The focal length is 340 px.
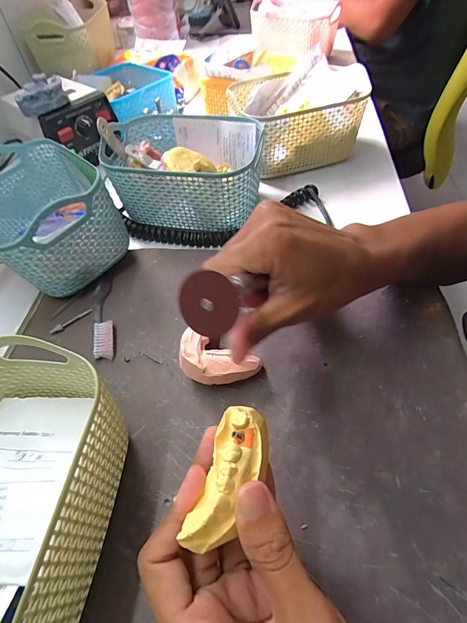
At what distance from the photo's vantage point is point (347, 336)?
290 millimetres

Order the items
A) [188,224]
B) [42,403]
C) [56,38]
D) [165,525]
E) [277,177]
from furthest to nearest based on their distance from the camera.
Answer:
[56,38], [277,177], [188,224], [42,403], [165,525]

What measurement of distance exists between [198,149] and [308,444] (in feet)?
1.19

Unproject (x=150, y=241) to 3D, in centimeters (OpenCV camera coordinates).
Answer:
(-9.6, -8.1, 38.9)

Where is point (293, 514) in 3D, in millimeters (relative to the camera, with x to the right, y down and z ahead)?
(38, 130, 216)

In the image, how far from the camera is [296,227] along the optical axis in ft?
0.68

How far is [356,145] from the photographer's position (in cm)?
48.3

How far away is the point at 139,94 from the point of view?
0.50 m

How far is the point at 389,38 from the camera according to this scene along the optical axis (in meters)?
0.88

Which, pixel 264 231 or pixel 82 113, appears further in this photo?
pixel 82 113

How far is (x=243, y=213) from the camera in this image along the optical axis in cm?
36.2

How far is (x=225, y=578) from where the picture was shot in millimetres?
166

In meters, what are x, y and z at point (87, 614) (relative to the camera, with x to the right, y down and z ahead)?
(-0.082, 0.171, 0.190)

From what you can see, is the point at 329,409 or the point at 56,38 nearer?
the point at 329,409

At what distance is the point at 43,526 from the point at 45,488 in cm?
2.0

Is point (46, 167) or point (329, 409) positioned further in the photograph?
point (46, 167)

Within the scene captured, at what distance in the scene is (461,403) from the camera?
0.25 meters

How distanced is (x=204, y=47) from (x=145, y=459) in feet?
3.20

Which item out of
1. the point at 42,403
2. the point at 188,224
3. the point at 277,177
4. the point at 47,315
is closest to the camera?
the point at 42,403

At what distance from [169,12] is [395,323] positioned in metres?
0.72

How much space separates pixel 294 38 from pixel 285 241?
0.69 metres

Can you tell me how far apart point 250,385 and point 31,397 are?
0.16 metres

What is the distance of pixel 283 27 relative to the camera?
0.65 metres
